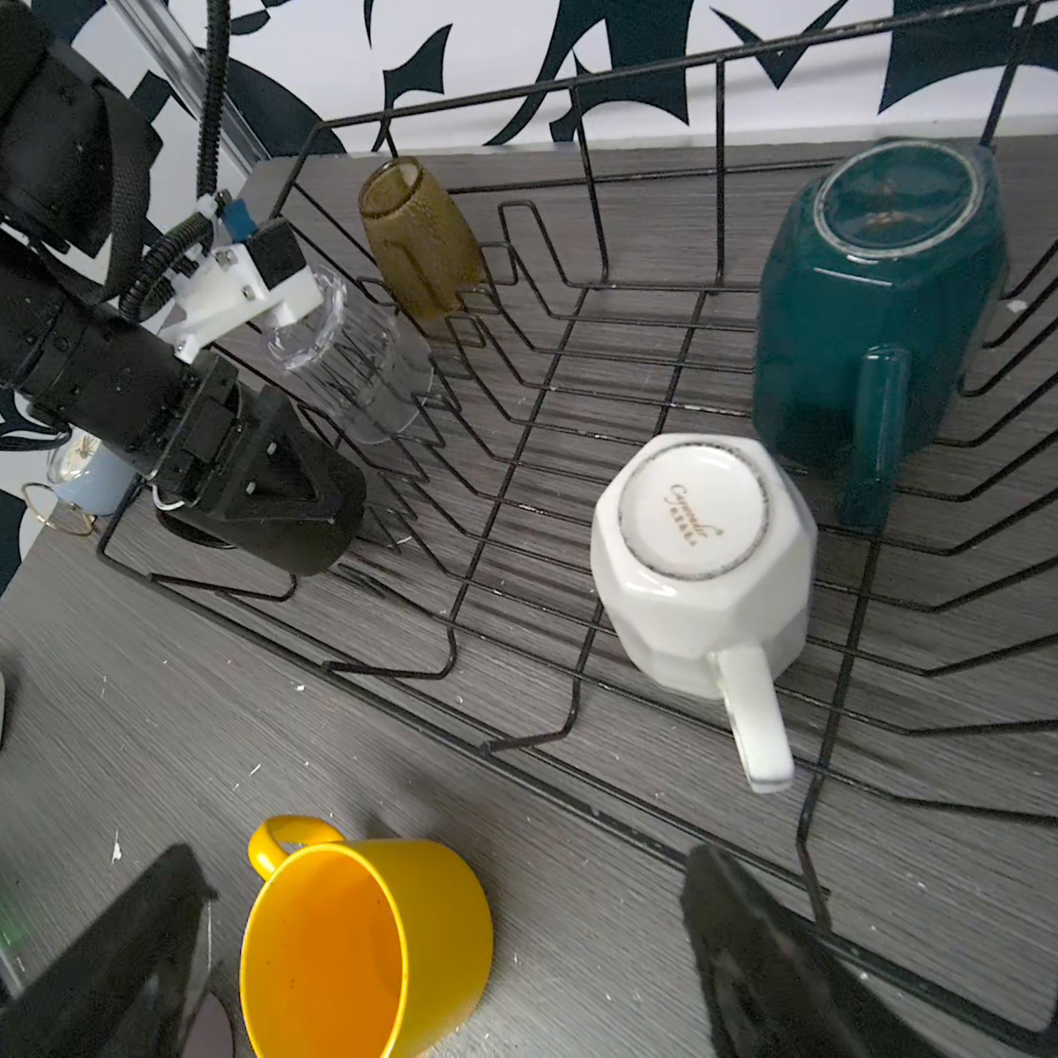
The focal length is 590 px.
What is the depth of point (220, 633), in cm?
45.8
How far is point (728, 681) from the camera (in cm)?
20.5
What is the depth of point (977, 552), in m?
0.27
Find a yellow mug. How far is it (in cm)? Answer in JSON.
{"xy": [368, 942], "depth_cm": 31.5}
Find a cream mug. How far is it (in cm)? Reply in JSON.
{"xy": [704, 534], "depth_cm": 19.1}
